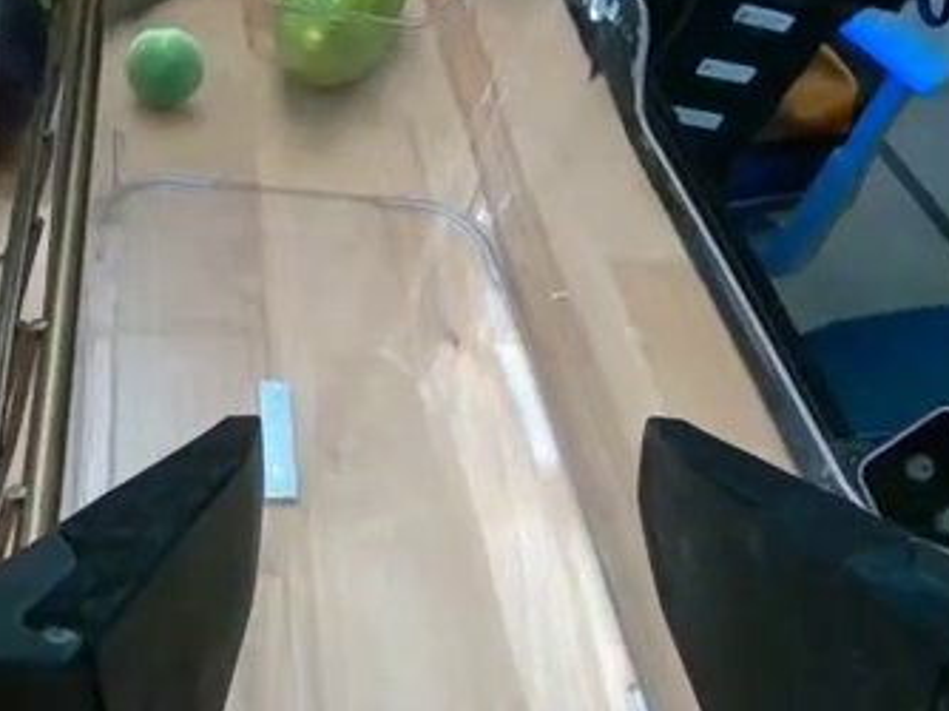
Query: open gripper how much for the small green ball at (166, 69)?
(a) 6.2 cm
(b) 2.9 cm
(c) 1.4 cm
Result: b
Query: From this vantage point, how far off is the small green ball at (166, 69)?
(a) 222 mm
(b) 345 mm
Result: b
